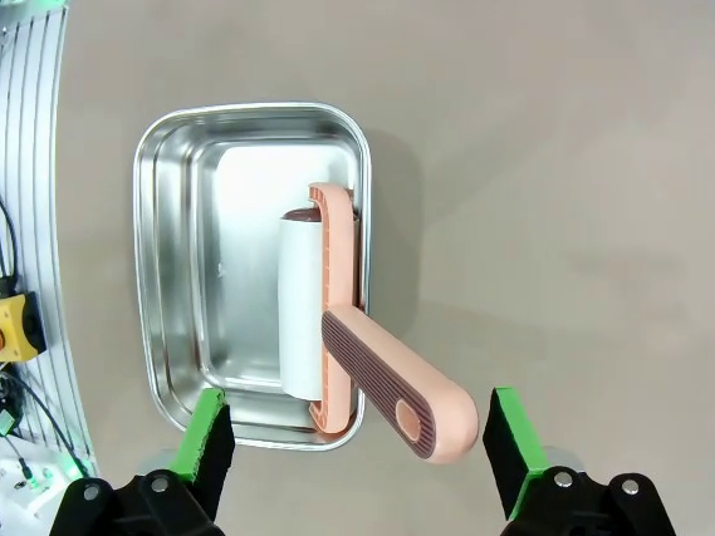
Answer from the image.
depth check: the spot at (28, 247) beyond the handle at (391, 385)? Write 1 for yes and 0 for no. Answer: 1
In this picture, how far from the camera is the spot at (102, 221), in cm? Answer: About 29.1 centimeters
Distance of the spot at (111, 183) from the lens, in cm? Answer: About 28.6 centimeters
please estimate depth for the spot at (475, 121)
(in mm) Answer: About 254 millimeters
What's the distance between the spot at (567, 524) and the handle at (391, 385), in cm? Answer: About 8.1 centimeters
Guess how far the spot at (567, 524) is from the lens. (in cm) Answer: About 7.9 centimeters
